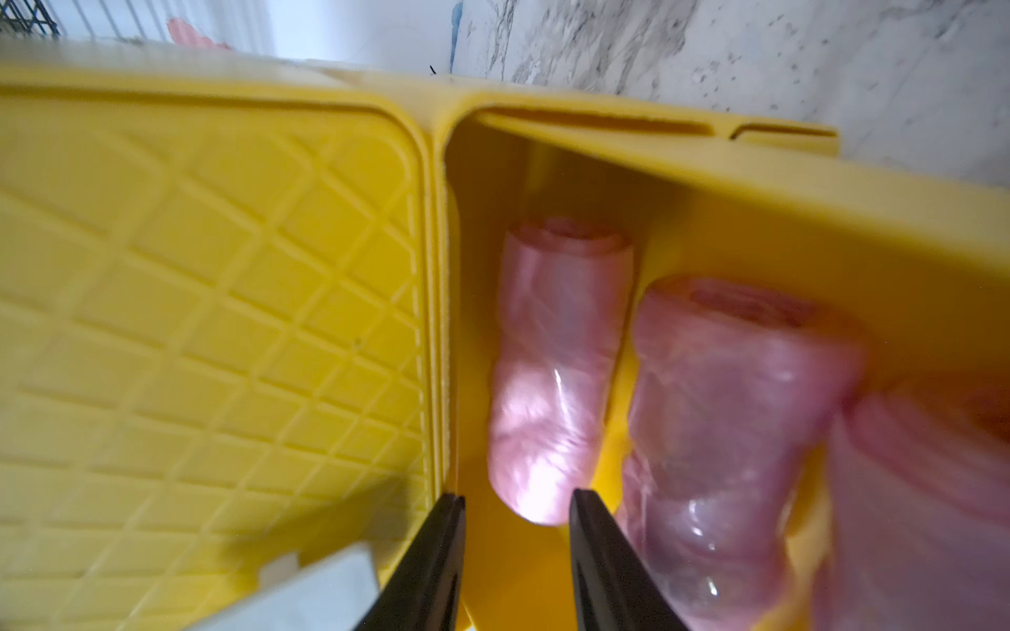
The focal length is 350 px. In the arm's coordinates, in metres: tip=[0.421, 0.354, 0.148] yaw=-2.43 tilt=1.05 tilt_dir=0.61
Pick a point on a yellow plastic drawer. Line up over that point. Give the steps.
Yellow plastic drawer: at (219, 408)
Spot straight below the gripper: (509, 514)
Gap right in the image ≈ -0.001 m
Gap up in the image ≈ 0.050 m
Image right, in the arm's axes = (cos(yaw), sin(yaw)) = (cos(-2.43), sin(-2.43)) = (-0.757, -0.653)
Image up, in the arm's axes = (-sin(yaw), cos(yaw)) = (0.653, -0.757)
Move = gap right · image right + gap up · image up = -0.001 · (-0.757, -0.653) + 0.050 · (0.653, -0.757) = (0.033, -0.037) m
Goal = tip + move = (0.421, 0.354) + (0.033, -0.037) = (0.454, 0.317) m
Distance to move = √(0.033² + (-0.037)²) = 0.050 m
Already lined up (within 0.02 m)? 0.050 ≥ 0.02, so no
